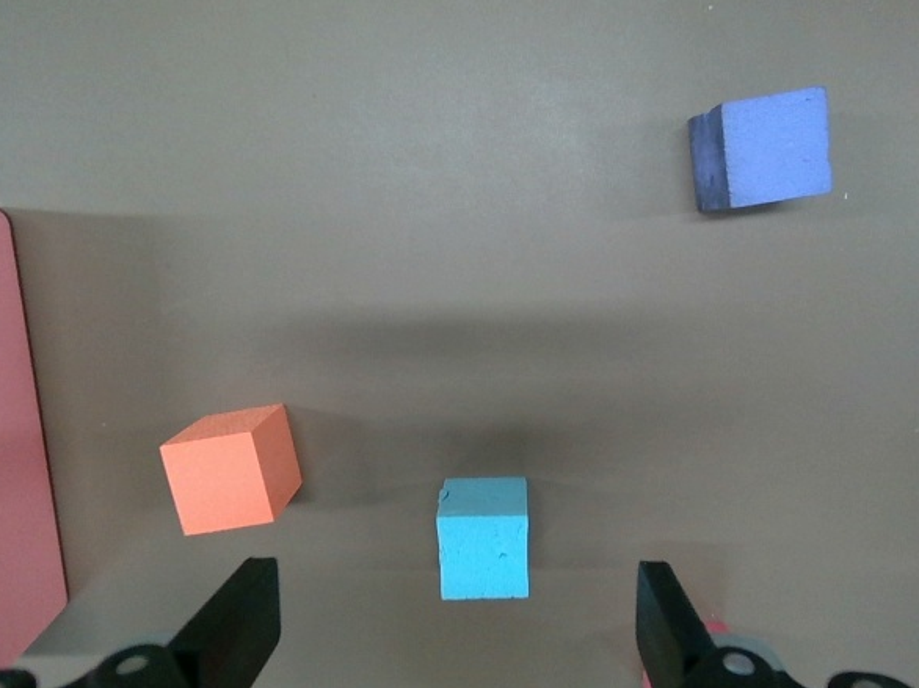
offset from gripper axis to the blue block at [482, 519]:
left 0.1 cm; down 6.8 cm
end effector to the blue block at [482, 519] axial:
21.6 cm
